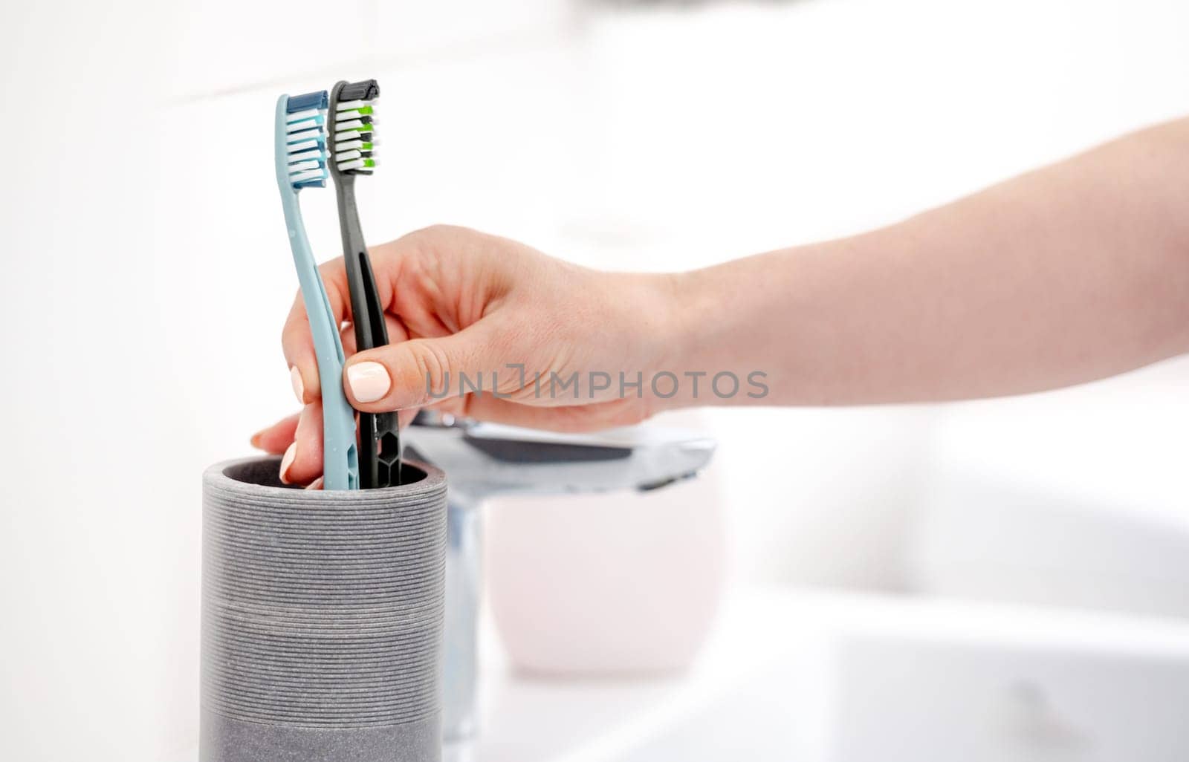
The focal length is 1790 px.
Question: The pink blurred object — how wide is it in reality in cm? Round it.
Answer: I'd put it at 9 centimetres.

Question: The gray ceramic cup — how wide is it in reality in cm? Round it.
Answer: I'd put it at 7 centimetres.

